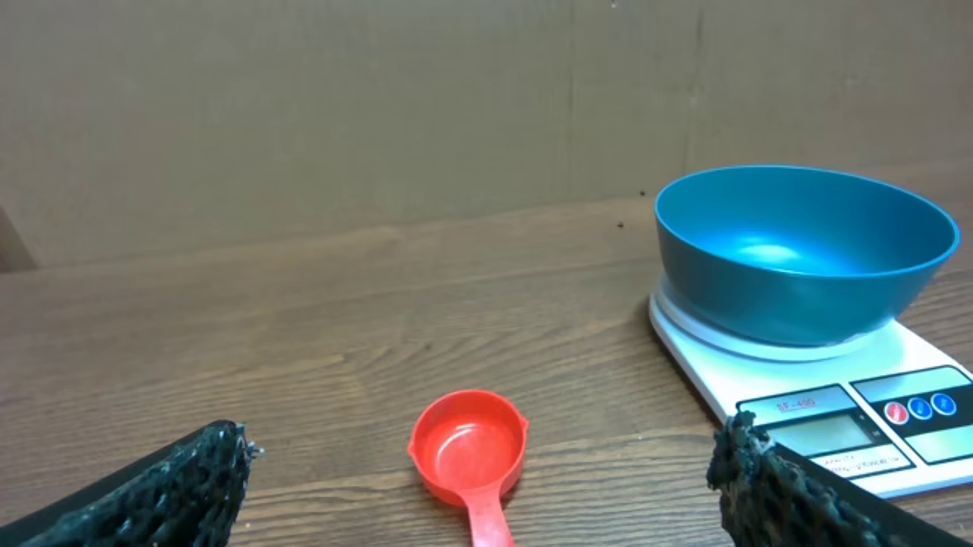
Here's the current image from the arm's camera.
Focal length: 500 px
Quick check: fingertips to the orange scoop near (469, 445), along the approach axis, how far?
Roughly 15 cm.

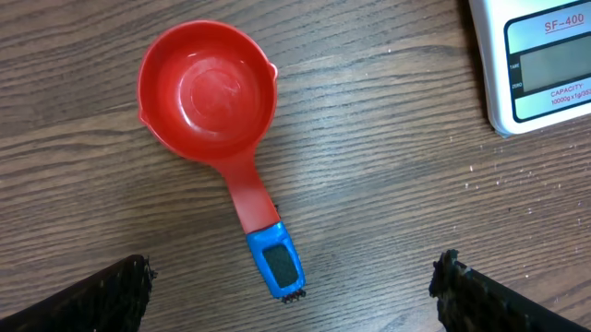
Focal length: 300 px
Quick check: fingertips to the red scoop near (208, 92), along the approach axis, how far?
Roughly 9 cm.

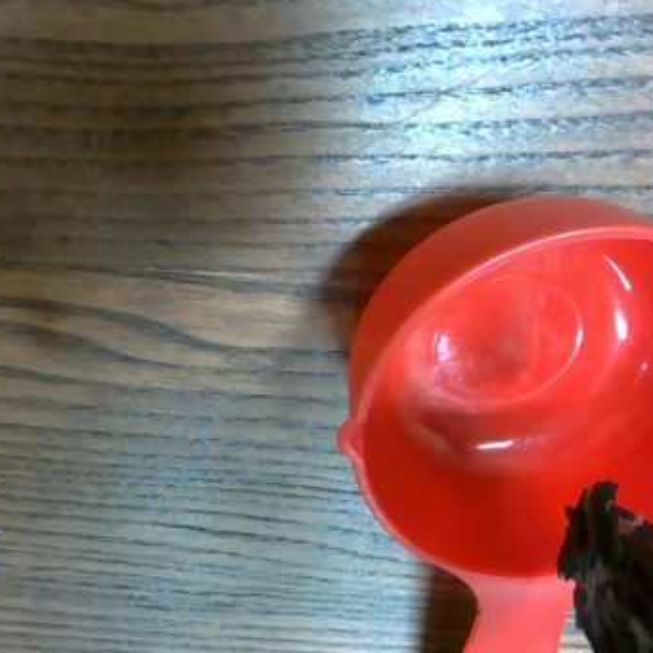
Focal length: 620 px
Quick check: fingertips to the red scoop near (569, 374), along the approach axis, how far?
Roughly 3 cm.

